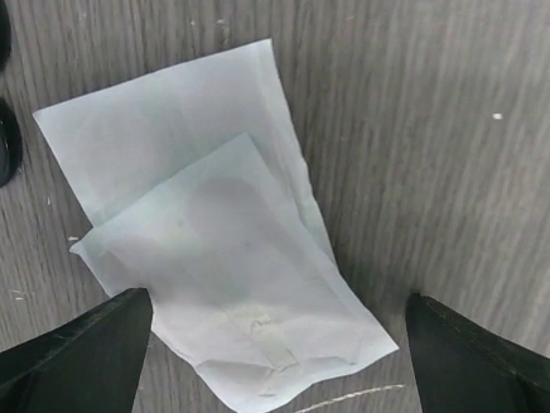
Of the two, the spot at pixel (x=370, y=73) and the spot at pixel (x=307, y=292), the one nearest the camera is the spot at pixel (x=370, y=73).
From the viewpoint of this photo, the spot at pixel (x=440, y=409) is 11.5 centimeters away.
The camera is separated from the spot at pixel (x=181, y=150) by 13.3 centimeters.
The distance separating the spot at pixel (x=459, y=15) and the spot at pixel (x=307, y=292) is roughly 8.2 centimeters.
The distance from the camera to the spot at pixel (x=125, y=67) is 12.7 centimeters.
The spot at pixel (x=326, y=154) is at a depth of 13.1 centimeters.
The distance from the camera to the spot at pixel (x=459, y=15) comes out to 11.4 centimeters.
